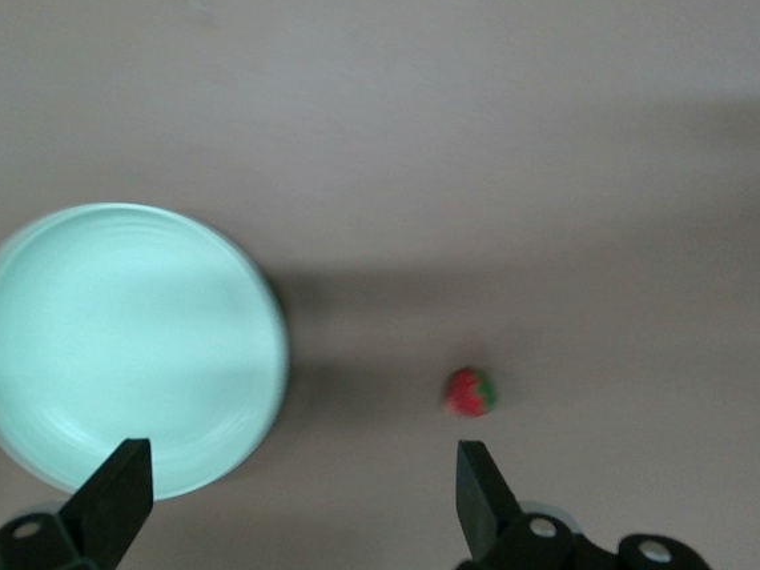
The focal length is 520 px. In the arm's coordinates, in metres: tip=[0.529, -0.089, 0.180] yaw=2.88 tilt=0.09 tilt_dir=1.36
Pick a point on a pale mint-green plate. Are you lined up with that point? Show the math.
Pale mint-green plate: at (119, 322)
Going straight down, the gripper lands at: (321, 300)
Error right in the image ≈ -0.135 m
Error up in the image ≈ -0.012 m
Image right, in the arm's axes = (cos(yaw), sin(yaw)) = (cos(2.88), sin(2.88)) = (-0.966, 0.259)
Image up, in the arm's axes = (-sin(yaw), cos(yaw)) = (-0.259, -0.966)
Move = error right * image right + error up * image up = -0.135 * (-0.966, 0.259) + (-0.012) * (-0.259, -0.966) = (0.134, -0.023) m
Goal = tip + move = (0.529, -0.089) + (0.134, -0.023) = (0.663, -0.112) m
Distance to move = sqrt(0.134^2 + (-0.023)^2) = 0.136 m
Lined up (within 0.02 m)? 0.136 >= 0.02, so no
